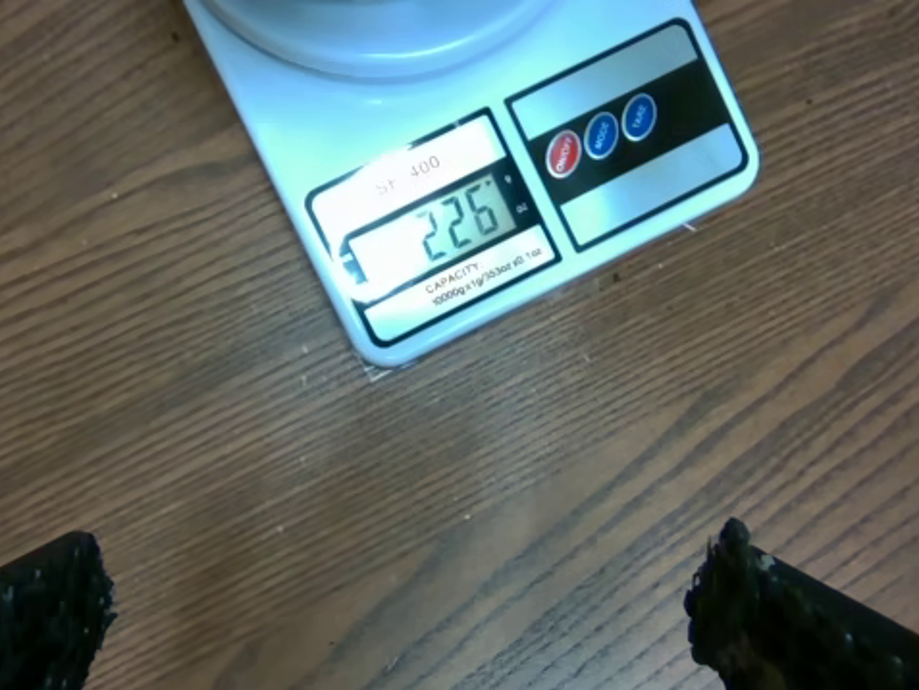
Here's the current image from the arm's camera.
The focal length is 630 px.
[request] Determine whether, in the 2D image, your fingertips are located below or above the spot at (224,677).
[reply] above
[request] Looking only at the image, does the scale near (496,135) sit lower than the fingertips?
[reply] no
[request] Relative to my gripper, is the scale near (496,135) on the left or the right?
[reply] right
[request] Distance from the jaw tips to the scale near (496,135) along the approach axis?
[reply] 14.4 centimetres
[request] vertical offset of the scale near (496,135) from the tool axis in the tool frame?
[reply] up: 4.5 centimetres
